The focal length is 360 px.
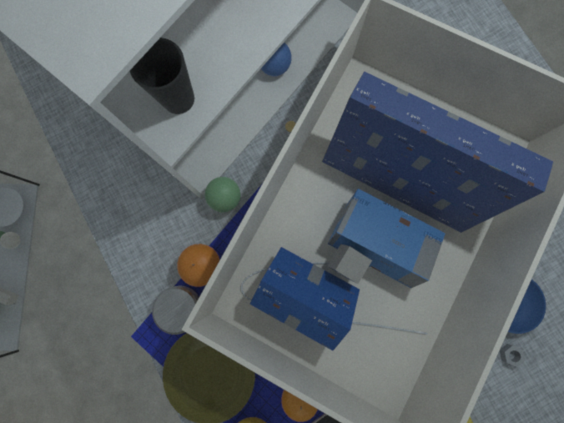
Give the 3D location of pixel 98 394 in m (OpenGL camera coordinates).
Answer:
(-0.707, -0.706, -1.365)

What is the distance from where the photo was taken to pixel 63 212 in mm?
1477

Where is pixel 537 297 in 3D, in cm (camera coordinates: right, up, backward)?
(46.1, -15.5, -66.3)

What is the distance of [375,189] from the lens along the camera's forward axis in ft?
2.326

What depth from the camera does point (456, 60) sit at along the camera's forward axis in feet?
2.053

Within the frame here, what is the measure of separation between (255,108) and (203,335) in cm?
44.7

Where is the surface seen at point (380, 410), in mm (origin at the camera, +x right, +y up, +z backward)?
(174, -352, -638)

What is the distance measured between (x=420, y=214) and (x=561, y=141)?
249mm

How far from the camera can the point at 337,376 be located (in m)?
0.655

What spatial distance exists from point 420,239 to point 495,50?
12.36 inches

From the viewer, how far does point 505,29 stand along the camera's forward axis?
0.764 m

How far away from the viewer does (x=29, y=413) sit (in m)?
1.354

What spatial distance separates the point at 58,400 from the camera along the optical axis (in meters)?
1.361

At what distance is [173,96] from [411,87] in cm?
50.2

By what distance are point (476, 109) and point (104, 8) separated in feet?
2.189

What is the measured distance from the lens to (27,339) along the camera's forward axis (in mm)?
1397

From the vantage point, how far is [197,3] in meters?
0.540

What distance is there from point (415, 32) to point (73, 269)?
1450mm
